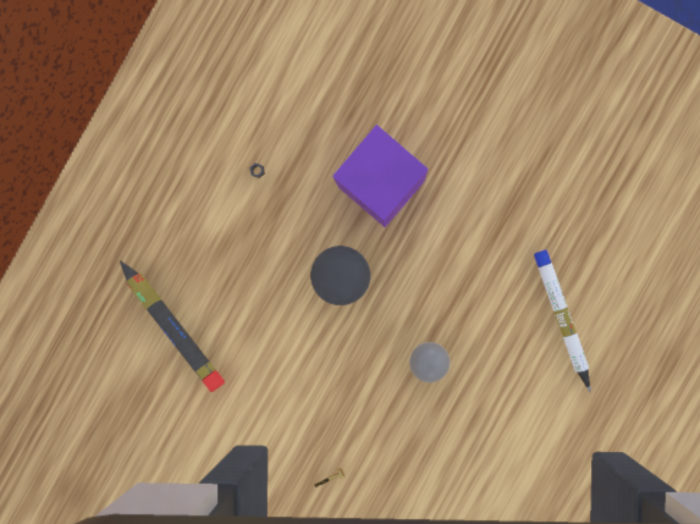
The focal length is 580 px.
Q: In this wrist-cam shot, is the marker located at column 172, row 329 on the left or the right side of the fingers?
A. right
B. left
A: B
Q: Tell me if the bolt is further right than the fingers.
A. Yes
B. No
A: B
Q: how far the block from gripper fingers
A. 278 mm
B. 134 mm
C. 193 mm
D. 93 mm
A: A
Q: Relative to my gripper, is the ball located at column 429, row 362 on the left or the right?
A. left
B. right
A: B
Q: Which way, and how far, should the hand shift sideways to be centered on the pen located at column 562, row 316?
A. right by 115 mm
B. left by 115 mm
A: A
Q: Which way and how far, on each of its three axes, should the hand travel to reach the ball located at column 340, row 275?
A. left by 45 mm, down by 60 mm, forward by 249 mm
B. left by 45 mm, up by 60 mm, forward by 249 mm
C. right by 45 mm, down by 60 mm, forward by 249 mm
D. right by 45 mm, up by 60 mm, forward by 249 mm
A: B
